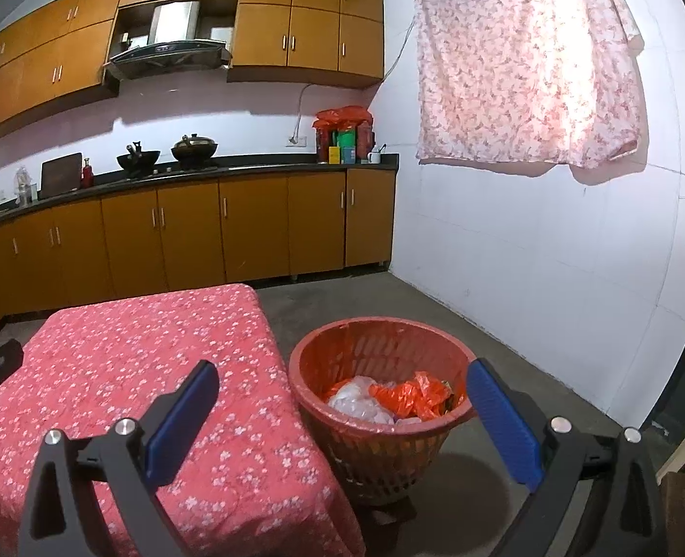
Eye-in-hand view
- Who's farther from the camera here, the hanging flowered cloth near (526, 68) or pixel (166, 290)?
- pixel (166, 290)
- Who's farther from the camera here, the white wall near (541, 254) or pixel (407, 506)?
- the white wall near (541, 254)
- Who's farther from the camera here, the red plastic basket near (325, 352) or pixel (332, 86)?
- pixel (332, 86)
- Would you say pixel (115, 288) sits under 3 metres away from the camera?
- yes
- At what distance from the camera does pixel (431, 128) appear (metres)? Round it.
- 1.52 metres
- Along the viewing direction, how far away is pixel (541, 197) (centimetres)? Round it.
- 100 centimetres
